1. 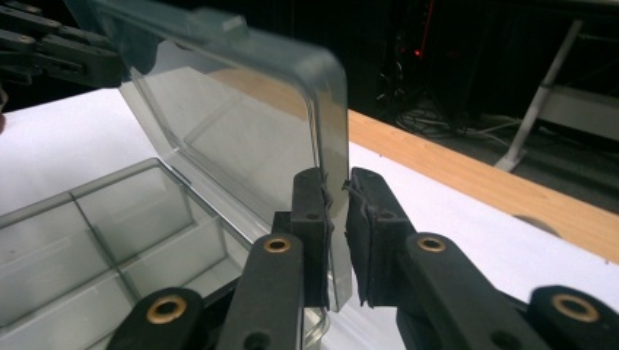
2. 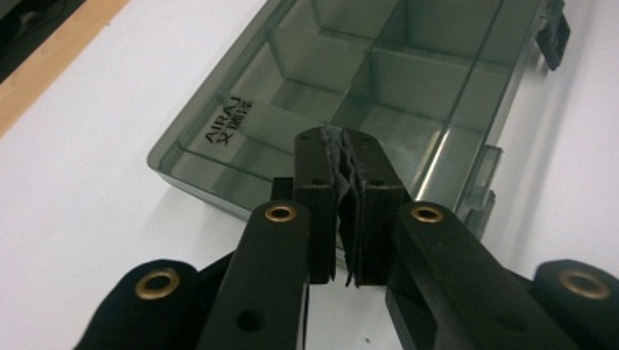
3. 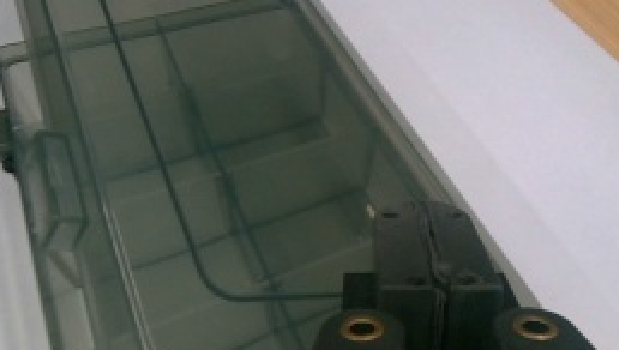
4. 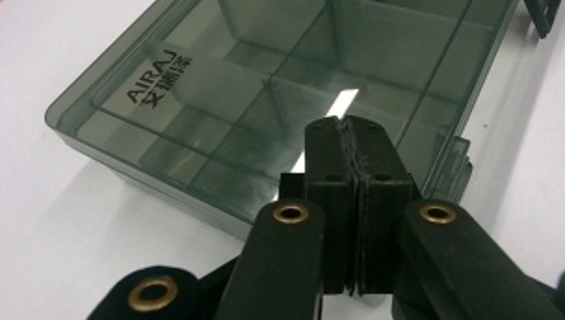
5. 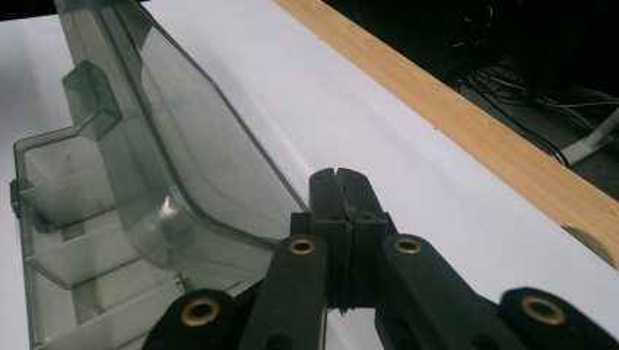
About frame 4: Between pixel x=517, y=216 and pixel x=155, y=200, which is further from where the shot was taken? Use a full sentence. Of pixel x=155, y=200 and pixel x=517, y=216, the more distant from the viewpoint is pixel x=155, y=200.
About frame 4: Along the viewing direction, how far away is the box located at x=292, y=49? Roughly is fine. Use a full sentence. Along the camera's viewing axis, the box located at x=292, y=49 is 6 inches out.
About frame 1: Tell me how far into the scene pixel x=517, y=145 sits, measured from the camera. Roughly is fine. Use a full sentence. Measured from the camera, pixel x=517, y=145 is 56 inches away.
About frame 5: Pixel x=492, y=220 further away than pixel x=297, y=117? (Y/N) N
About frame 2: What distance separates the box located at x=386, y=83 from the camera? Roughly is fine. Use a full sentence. In camera coordinates, the box located at x=386, y=83 has a depth of 7 inches.
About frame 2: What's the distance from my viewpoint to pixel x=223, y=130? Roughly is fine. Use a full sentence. The camera is separated from pixel x=223, y=130 by 7 inches.
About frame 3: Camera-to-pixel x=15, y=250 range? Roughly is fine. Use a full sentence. Pixel x=15, y=250 appears at a camera distance of 9 inches.
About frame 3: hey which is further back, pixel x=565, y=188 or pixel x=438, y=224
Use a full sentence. As for pixel x=565, y=188 and pixel x=438, y=224, the farther away is pixel x=565, y=188.
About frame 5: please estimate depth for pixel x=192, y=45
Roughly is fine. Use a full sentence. The estimated depth of pixel x=192, y=45 from the camera is 15 inches.
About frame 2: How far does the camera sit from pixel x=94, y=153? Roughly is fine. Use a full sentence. The scene depth at pixel x=94, y=153 is 9 inches.
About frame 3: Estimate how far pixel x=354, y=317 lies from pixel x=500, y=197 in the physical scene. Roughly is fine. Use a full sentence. In the real scene, pixel x=500, y=197 and pixel x=354, y=317 are separated by 8 inches, point to point.
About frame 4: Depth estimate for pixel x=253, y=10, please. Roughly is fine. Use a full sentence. The distance from the camera to pixel x=253, y=10 comes out to 8 inches.
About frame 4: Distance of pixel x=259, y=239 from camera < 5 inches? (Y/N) Y
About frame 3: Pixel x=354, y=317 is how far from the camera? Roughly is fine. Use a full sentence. As far as I can tell, pixel x=354, y=317 is 3 inches from the camera.
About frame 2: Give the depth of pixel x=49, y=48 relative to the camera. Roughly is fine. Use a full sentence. The scene depth at pixel x=49, y=48 is 14 inches.
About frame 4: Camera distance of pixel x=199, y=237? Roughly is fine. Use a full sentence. Pixel x=199, y=237 appears at a camera distance of 6 inches.
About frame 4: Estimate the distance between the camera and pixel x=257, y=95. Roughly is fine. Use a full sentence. Pixel x=257, y=95 lies at roughly 6 inches from the camera.
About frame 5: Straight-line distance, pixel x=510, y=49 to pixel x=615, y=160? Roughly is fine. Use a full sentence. The distance from pixel x=510, y=49 to pixel x=615, y=160 is 31 inches.
